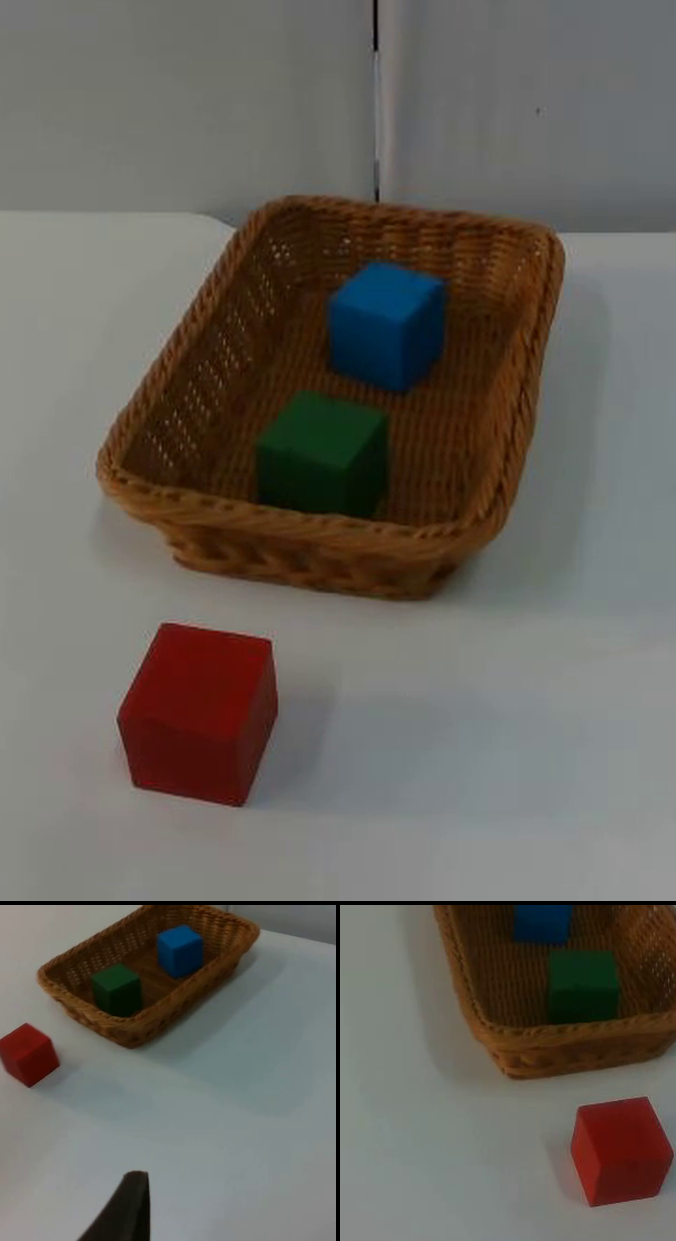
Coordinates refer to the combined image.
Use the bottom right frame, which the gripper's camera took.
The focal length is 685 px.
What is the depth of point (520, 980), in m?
0.595
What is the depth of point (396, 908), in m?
0.681
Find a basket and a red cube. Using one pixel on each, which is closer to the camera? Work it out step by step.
Basket: pixel (599, 1040), depth ~ 48.3 cm
Red cube: pixel (621, 1150), depth ~ 43.2 cm
Depths: 43.2 < 48.3
Answer: red cube
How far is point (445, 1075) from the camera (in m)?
0.537
